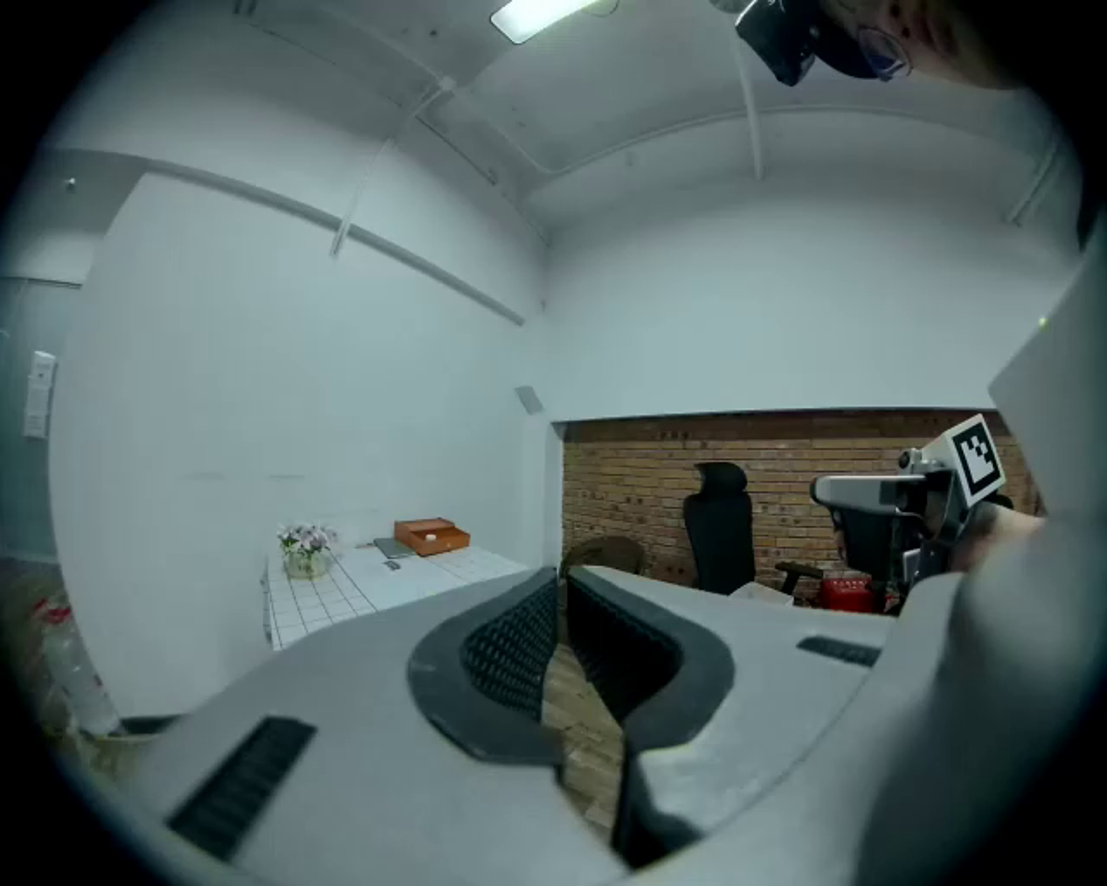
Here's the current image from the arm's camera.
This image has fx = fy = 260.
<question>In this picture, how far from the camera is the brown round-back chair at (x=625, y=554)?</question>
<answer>I'd say 151.4 centimetres.</answer>
